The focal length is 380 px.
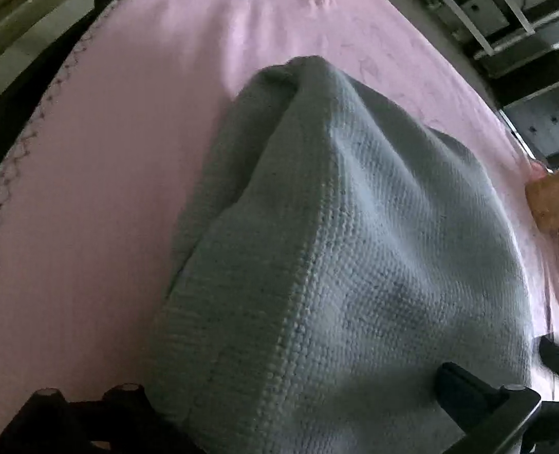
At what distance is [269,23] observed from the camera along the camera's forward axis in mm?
263

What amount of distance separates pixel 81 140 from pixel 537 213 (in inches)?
23.78

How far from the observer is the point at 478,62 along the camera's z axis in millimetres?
2068

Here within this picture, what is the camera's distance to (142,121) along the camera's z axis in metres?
0.173

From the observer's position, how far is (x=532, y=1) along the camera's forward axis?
1687mm

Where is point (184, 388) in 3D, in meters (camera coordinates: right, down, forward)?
(-0.027, 0.043, 0.096)

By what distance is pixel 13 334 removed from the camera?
11.0 cm

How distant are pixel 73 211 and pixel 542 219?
613mm

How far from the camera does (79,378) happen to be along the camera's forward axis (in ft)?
0.390

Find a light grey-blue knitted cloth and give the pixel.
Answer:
[341,265]

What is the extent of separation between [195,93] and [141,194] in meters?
0.071

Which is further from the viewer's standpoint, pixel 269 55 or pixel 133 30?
pixel 269 55

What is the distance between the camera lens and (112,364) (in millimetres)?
129

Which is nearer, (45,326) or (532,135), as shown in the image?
(45,326)

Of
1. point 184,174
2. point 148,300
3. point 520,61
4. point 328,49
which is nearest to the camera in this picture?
point 148,300

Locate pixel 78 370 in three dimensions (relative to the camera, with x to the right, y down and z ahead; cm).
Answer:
(-7.6, 4.9, 12.0)

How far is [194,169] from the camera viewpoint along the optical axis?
7.14 inches

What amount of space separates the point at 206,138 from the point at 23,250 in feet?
0.347
